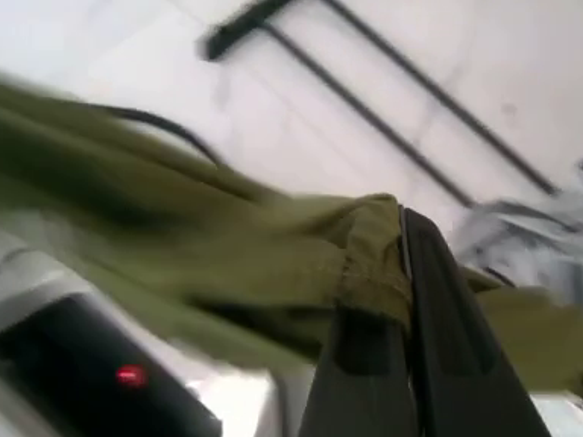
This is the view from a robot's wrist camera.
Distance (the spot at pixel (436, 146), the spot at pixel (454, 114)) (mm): 84
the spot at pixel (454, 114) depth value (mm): 975
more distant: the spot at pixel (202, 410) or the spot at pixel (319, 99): spot at pixel (319, 99)
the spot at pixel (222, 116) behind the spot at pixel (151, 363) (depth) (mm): 377
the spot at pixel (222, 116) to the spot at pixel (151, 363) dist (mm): 530
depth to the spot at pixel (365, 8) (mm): 1058
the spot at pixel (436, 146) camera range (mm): 955
